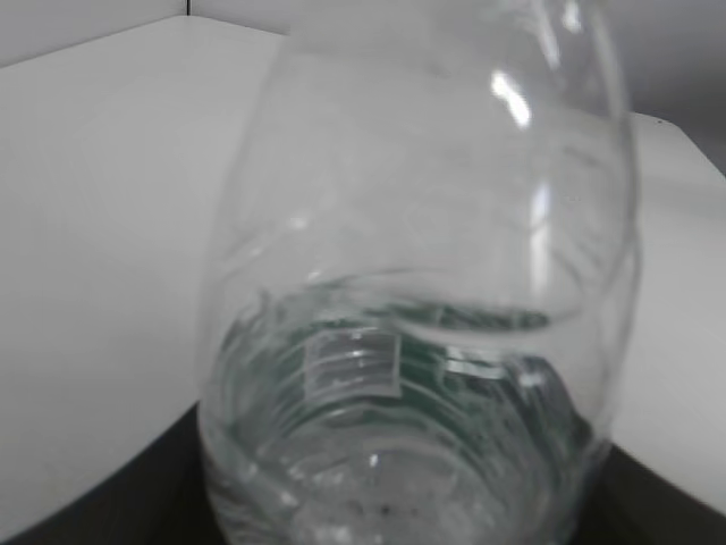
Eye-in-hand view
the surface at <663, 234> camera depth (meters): 0.375
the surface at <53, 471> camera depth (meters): 0.164
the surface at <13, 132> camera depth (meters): 0.339
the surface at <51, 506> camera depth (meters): 0.155
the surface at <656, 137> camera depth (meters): 0.565
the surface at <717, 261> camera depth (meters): 0.354
